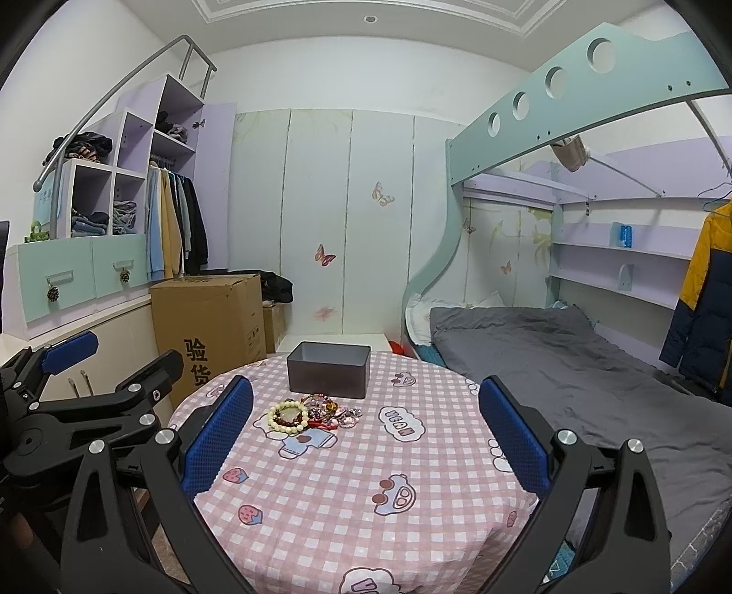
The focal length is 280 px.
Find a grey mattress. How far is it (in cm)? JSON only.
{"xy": [547, 355], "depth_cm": 105.2}
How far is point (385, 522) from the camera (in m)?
0.222
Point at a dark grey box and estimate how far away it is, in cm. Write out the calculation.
Position in the image: (319, 368)
Edges: (287, 367), (369, 373)
Size in the image = sqrt((369 - 287)^2 + (373 - 367)^2) = 82 px
Actual size ≈ 14.6 cm
Distance from the camera = focal length * actual size / size in the image = 280 * 14.6 / 82 = 49.9 cm
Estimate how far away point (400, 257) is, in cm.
172.4
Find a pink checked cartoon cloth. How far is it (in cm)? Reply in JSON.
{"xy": [392, 504], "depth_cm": 24.9}
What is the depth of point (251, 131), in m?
1.488
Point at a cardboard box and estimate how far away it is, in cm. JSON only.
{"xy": [209, 318], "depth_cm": 98.8}
